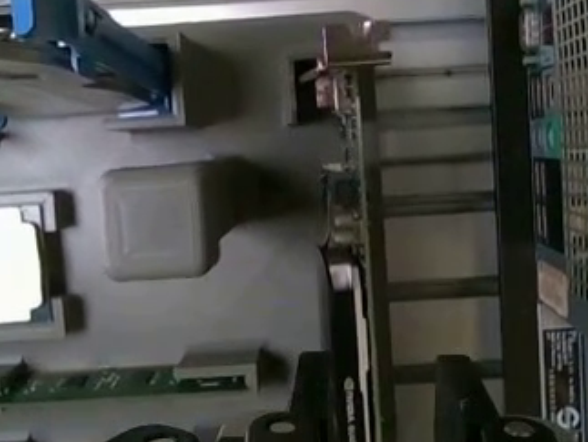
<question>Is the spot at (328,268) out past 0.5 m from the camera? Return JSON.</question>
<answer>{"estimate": false}</answer>
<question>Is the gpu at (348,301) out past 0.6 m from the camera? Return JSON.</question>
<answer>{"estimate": false}</answer>
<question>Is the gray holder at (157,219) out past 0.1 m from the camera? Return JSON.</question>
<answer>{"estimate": true}</answer>
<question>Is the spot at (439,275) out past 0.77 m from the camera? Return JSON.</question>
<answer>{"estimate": false}</answer>
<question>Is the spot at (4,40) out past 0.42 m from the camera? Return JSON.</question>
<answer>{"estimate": false}</answer>
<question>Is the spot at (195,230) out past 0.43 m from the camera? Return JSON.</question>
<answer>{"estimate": false}</answer>
